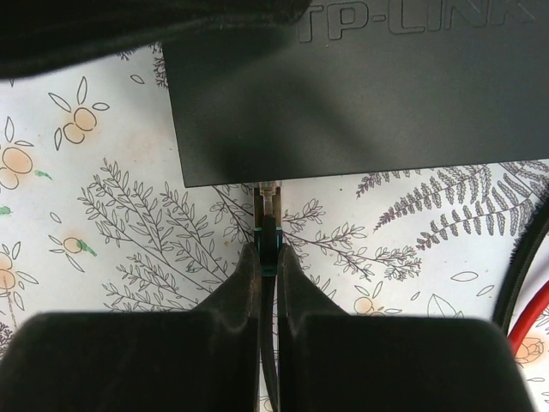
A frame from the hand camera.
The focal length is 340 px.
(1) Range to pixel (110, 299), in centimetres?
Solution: 16.4 cm
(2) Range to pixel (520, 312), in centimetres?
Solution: 16.4 cm
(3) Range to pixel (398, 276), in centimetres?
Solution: 15.9 cm
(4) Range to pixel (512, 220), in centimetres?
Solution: 15.0 cm
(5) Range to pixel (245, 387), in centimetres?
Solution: 6.3 cm
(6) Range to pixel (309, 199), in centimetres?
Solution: 14.8 cm
